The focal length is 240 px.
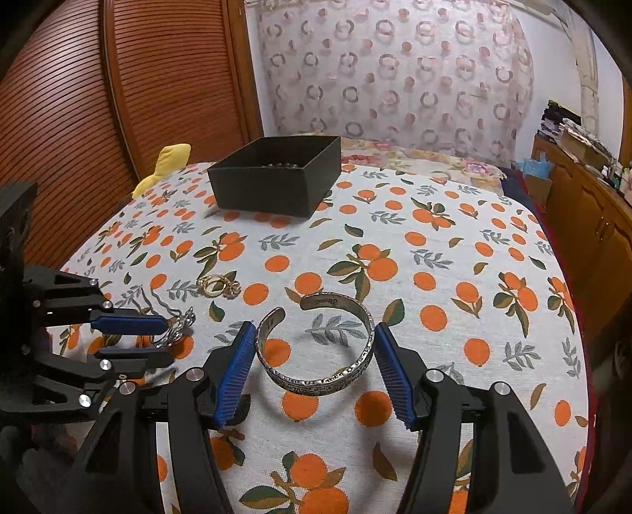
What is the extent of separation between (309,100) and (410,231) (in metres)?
2.13

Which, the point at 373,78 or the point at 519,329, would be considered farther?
the point at 373,78

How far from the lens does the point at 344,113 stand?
1778 millimetres

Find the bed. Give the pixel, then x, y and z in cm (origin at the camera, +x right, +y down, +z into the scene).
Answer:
(454,221), at (15.4, -5.0, 23.2)

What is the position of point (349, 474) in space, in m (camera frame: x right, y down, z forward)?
(0.018, 0.107, 0.090)

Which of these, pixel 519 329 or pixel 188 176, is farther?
pixel 188 176

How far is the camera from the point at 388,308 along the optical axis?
0.16 meters

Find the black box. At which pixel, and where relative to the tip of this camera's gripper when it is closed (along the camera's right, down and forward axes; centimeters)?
(269, 189), offset (-4.8, -11.7, 11.4)

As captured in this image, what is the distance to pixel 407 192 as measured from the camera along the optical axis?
0.28 metres

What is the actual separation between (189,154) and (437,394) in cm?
80.6

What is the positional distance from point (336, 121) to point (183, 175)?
6.067ft

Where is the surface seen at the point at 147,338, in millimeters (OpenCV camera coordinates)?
(-138, 59, 160)

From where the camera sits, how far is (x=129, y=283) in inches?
8.22

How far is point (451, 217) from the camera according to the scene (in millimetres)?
237

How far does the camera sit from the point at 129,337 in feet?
0.53

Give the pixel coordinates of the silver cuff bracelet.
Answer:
(316, 385)

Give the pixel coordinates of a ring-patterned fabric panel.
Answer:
(395, 71)

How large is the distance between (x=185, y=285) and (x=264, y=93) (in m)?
2.35

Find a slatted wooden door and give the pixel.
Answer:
[119,99]

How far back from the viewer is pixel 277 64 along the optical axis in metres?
1.60

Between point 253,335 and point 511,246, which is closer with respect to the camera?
point 253,335

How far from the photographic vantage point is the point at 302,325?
0.16 meters
